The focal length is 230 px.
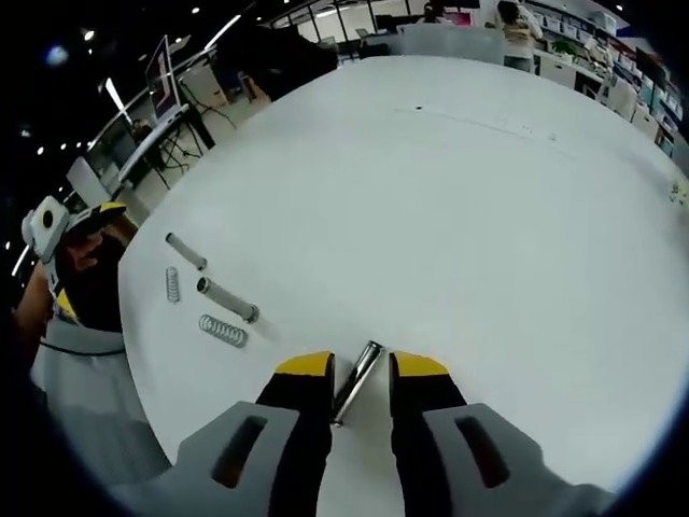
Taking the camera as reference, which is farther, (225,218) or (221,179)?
(221,179)

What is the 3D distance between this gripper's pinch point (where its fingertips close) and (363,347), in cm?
1.2

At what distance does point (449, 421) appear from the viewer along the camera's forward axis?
5.1cm

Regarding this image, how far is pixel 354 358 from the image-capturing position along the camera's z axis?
13.4 centimetres

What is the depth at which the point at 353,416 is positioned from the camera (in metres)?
0.112

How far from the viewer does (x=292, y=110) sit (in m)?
0.453

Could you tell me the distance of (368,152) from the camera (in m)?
0.255

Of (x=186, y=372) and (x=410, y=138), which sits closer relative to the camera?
(x=186, y=372)

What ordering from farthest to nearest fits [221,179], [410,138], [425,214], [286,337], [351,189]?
1. [221,179]
2. [410,138]
3. [351,189]
4. [425,214]
5. [286,337]

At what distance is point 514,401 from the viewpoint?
9.0 centimetres

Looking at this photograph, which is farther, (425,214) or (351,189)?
(351,189)

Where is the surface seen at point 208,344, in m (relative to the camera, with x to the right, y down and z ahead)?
(-0.131, 0.080, 0.164)

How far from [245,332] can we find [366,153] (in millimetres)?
230

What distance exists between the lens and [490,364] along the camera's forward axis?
0.108 metres

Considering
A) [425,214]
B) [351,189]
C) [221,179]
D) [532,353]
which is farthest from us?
[221,179]

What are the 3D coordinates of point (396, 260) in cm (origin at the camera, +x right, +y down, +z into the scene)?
(3.2, 0.3, 16.5)

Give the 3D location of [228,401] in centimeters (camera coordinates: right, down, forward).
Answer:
(-9.8, 11.4, 13.2)

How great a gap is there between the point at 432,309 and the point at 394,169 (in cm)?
15.2

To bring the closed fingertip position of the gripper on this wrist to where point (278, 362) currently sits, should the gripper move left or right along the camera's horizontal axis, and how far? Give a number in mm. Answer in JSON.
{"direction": "left", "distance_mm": 57}

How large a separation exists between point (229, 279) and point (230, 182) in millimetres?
199

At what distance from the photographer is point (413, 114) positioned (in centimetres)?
29.4

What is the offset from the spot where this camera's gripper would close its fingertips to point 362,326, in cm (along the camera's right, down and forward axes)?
(0.2, -1.5, 1.9)

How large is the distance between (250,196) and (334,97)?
0.342m

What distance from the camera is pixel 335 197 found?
222 mm

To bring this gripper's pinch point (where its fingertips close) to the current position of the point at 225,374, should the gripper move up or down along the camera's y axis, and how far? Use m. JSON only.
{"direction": "down", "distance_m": 0.034}

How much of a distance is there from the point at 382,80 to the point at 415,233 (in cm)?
50.8

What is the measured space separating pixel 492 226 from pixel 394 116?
0.243 m
